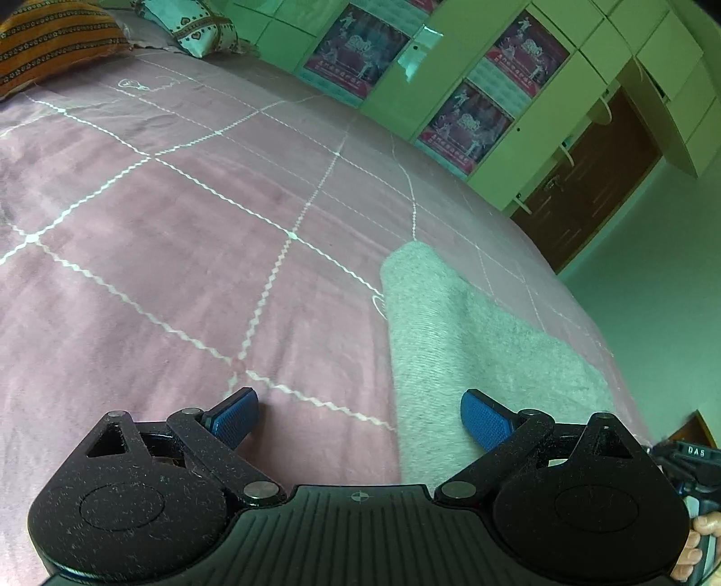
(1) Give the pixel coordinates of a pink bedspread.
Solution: (x=180, y=252)
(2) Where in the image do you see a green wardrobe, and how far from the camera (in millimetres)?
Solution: (x=518, y=67), 1404 millimetres
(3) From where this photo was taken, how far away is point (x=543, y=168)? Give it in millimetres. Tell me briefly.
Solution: Roughly 2187 millimetres.
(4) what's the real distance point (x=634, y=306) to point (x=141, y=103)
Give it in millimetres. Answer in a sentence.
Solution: The distance is about 3104 millimetres.
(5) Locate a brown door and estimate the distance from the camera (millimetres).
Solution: (x=586, y=180), 2250 millimetres
